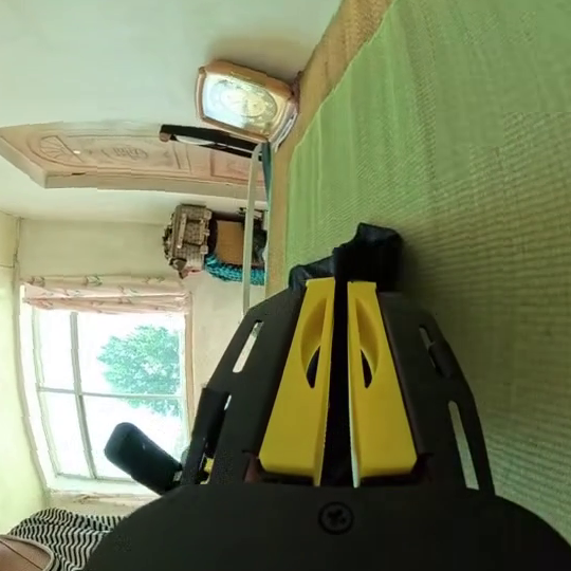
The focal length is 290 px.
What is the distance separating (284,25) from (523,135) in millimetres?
816

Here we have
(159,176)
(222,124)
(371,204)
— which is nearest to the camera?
(371,204)

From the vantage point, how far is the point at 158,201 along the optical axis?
260.2 cm

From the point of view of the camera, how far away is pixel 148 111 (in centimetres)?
119.2

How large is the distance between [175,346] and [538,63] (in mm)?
3719

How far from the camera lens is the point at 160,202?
8.592ft

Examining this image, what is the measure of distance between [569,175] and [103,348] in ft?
13.295

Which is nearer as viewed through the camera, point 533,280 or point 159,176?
point 533,280

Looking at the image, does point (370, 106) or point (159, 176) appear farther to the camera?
point (159, 176)

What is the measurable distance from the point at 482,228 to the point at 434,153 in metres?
0.119

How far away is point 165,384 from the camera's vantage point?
3.408 m

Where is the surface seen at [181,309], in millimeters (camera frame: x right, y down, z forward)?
(-1181, 259, 3280)

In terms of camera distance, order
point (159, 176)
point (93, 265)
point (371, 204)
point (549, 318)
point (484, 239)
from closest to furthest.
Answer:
point (549, 318) < point (484, 239) < point (371, 204) < point (159, 176) < point (93, 265)

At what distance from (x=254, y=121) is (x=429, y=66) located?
97.2 centimetres

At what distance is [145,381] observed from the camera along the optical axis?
3.364 metres

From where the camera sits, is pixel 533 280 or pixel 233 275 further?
pixel 233 275

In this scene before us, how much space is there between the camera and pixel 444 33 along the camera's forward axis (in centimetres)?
25.3

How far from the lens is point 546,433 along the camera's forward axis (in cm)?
14.5

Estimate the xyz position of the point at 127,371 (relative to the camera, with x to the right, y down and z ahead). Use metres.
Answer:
(-1.960, 1.017, 3.325)

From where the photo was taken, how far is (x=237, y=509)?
0.047 metres

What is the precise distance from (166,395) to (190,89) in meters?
3.368

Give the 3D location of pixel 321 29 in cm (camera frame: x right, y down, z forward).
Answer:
(7.0, -73.8, 66.8)

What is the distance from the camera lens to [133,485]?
10.449 ft
